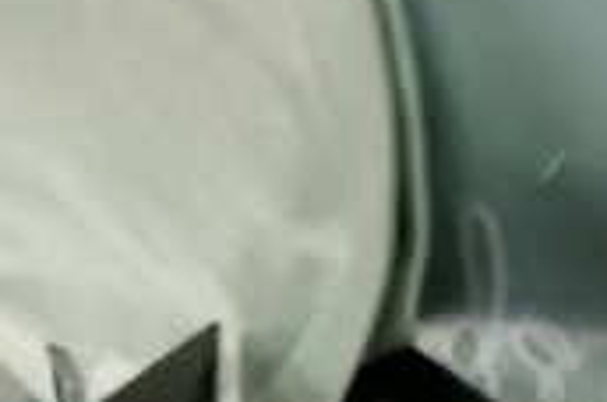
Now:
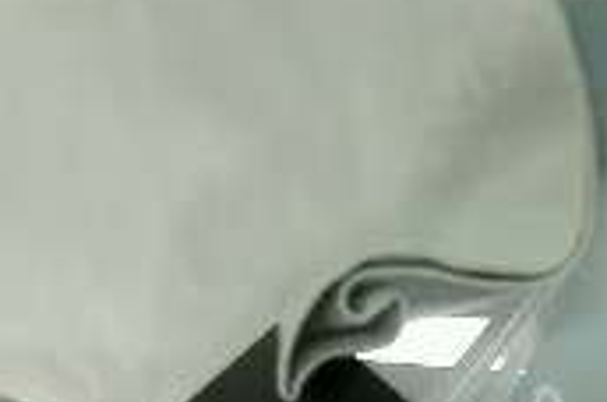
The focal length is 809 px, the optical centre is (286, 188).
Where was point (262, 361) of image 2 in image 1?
on the gripper
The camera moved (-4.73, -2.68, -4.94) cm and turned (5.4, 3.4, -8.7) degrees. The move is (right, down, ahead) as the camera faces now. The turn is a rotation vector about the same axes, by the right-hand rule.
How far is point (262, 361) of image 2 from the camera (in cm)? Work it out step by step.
In image 1: it moves with the camera, so can't triangulate
Estimated depth ≈ 16.6 cm
